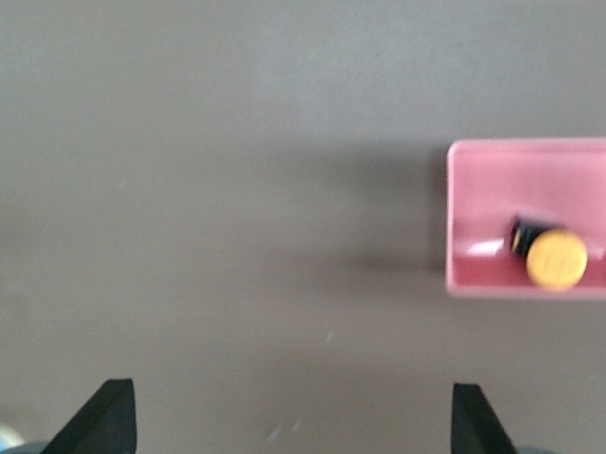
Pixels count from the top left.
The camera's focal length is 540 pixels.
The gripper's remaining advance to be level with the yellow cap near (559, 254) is eight inches.
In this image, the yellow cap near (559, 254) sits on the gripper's right.
